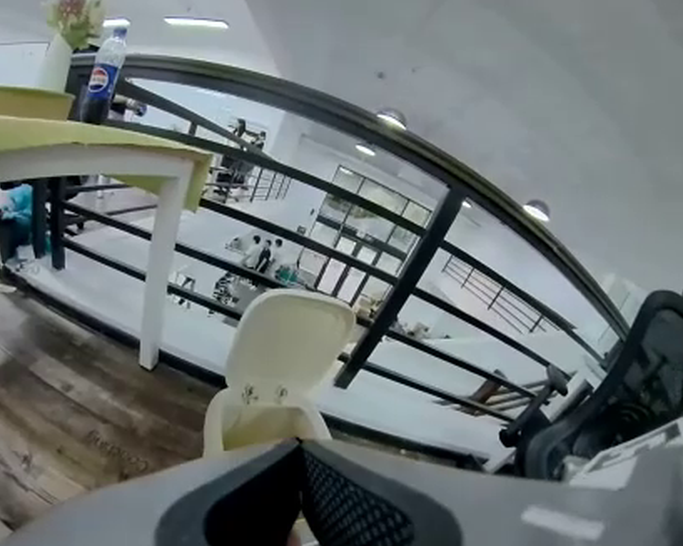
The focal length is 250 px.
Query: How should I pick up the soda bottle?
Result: Grip it gently around the middle and keep it upright, without knocking the nearby vase.
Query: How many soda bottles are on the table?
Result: One.
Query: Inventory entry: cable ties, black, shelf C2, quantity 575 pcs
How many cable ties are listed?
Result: The entry lists 575 pcs of cable ties.
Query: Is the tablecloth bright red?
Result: No, it's yellow-green.
Query: the spot at pixel (72, 446) or the spot at pixel (401, 299) nearer to camera
Format: JSON
Result: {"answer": "spot at pixel (72, 446)"}
